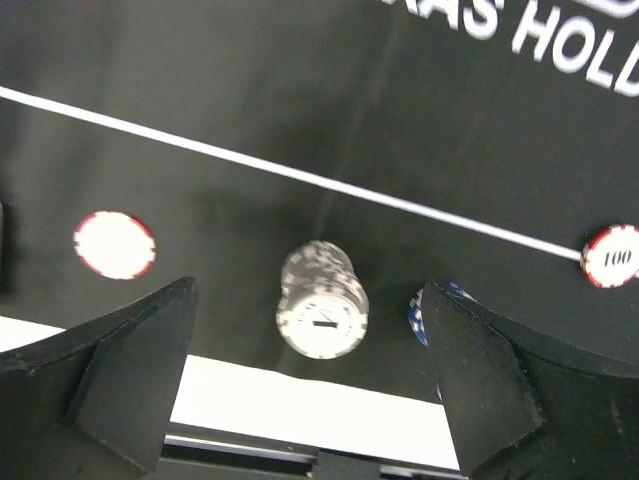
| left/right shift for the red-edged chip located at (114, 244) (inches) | left: 4.3 |
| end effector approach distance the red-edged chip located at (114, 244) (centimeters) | 5.6 |
